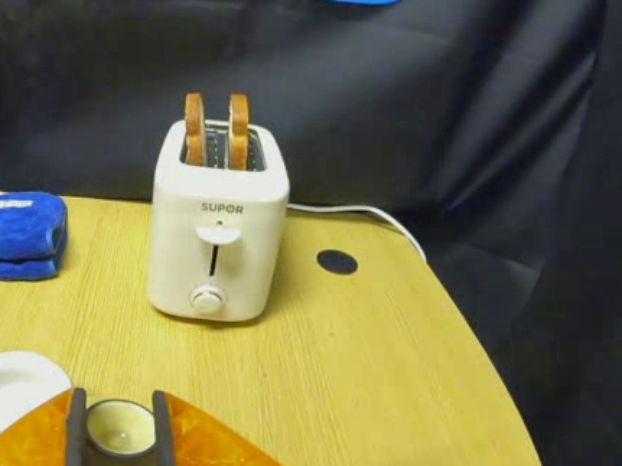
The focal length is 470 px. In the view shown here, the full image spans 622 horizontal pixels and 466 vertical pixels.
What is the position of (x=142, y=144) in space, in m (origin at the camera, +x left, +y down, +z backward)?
(0.225, -0.137, -0.583)

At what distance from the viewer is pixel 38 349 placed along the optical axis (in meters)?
0.34

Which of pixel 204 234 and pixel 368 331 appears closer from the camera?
pixel 204 234

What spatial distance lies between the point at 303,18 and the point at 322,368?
45.1 cm

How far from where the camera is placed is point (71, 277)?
44.9 cm

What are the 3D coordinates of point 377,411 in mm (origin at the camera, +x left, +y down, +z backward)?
(-72, 174, -383)

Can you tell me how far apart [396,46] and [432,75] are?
6.6cm

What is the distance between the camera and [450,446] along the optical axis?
35.8cm

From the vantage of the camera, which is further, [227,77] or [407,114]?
[407,114]

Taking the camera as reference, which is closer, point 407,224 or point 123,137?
point 123,137

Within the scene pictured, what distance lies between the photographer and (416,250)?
667 mm

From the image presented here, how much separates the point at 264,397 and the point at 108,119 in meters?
0.45

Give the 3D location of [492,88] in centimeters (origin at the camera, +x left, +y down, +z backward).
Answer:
(-28.0, -21.4, -60.1)

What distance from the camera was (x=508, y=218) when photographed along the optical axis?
0.73m

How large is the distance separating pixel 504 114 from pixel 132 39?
53.2 cm

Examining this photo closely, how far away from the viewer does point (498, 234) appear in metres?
0.74

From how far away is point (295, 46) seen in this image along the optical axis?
0.55 metres

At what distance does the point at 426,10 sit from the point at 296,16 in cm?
17.6

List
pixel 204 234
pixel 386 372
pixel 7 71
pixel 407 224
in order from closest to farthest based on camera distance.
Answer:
pixel 204 234 → pixel 386 372 → pixel 7 71 → pixel 407 224

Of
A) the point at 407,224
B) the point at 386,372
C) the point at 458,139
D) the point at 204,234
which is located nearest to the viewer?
the point at 204,234

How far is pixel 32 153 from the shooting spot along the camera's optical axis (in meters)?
0.55

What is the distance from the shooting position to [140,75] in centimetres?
52.8

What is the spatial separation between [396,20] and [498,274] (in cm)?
48.8
